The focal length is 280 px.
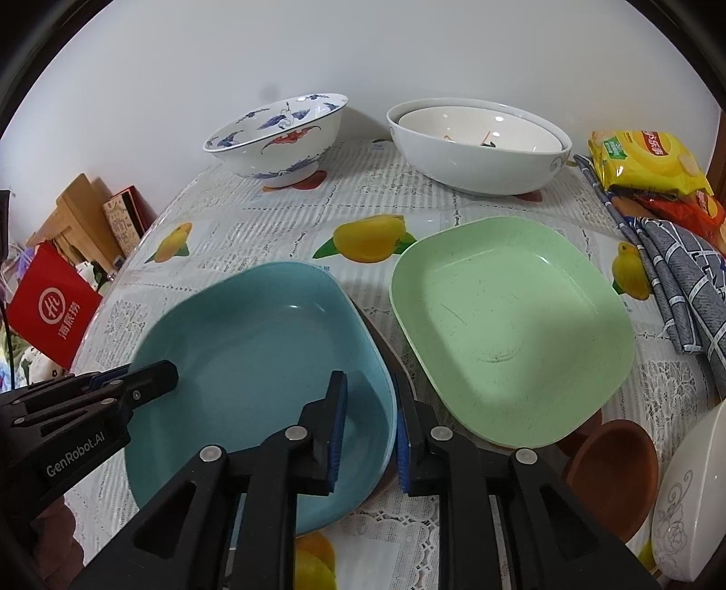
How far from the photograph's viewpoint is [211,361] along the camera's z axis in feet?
0.520

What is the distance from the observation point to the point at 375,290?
191 millimetres

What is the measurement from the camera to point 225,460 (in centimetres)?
6.2

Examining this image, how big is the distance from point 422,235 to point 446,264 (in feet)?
0.109

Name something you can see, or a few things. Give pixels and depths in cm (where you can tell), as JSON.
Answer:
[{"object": "blue plate", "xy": [253, 364], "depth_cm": 15.6}, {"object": "dark brown dish", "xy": [386, 359]}, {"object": "checked cloth", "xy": [679, 281]}, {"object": "brown bowl", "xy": [608, 472]}, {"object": "green plate", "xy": [509, 327], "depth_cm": 16.1}, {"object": "crane-patterned bowl", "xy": [282, 140], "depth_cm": 22.1}]

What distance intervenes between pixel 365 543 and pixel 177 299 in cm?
24.1

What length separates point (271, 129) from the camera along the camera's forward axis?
1.065 feet

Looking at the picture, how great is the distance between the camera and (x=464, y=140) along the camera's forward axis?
0.958 ft

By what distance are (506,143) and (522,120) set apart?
41mm

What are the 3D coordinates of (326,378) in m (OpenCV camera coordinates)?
(-0.022, 0.036, 0.141)

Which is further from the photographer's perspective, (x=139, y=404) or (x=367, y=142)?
(x=367, y=142)

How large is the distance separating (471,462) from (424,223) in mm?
190

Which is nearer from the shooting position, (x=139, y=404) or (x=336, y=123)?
(x=139, y=404)

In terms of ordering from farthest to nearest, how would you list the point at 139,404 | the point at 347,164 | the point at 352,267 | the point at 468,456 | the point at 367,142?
the point at 367,142, the point at 347,164, the point at 352,267, the point at 139,404, the point at 468,456

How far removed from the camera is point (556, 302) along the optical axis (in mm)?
166

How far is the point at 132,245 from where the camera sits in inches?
21.07

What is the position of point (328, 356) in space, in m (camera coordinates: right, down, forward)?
(-0.021, 0.025, 0.148)

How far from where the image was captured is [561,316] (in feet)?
0.521
